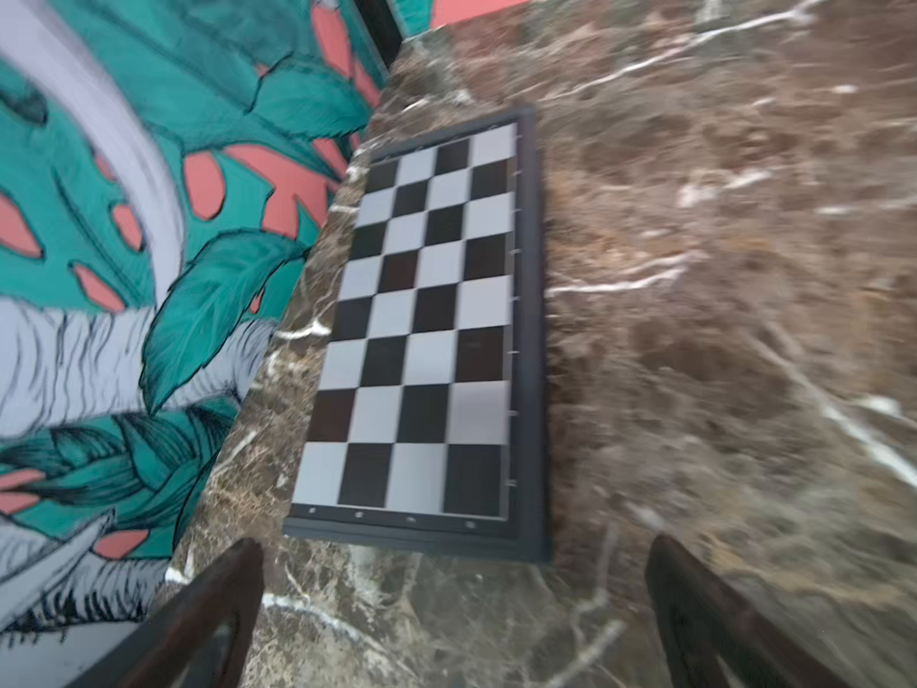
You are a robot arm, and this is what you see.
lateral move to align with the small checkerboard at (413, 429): 0.7 inches left
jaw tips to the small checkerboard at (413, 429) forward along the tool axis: 3.4 inches
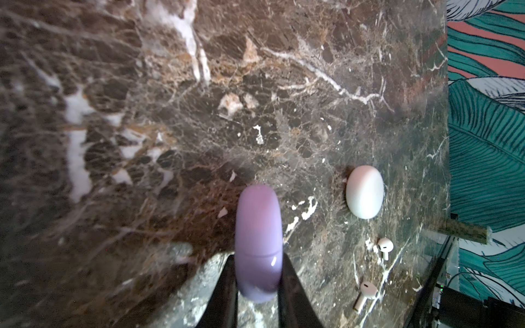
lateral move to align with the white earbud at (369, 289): 4.9 inches right
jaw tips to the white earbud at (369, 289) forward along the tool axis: 2.3 inches
